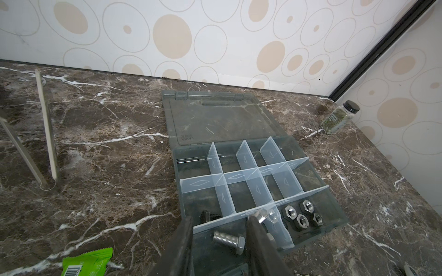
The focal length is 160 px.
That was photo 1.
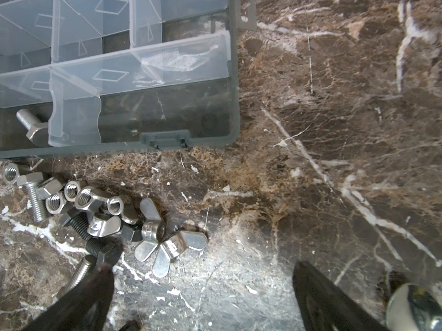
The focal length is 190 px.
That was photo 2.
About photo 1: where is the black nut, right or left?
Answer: right
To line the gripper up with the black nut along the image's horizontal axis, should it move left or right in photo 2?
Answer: left
